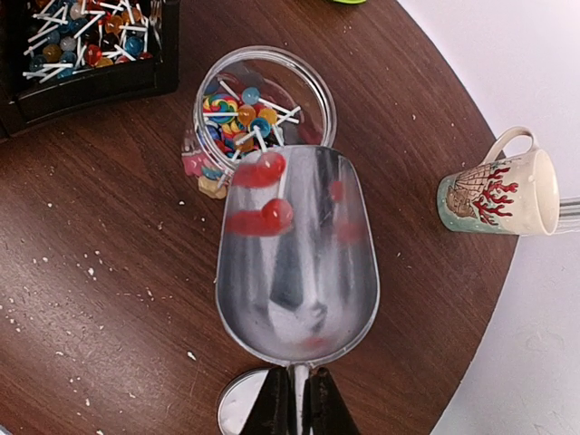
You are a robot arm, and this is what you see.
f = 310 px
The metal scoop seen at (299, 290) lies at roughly 103 millimetres from the camera.
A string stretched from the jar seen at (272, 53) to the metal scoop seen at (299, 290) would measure 142 millimetres.
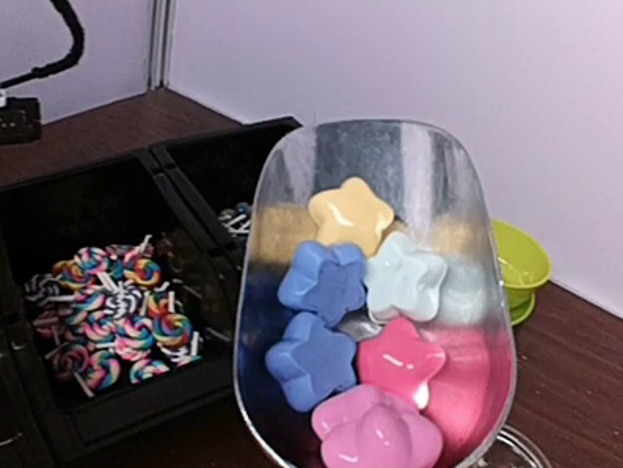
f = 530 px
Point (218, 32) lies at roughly 733 millimetres from the camera.
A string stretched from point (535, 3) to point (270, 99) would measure 381 millimetres.
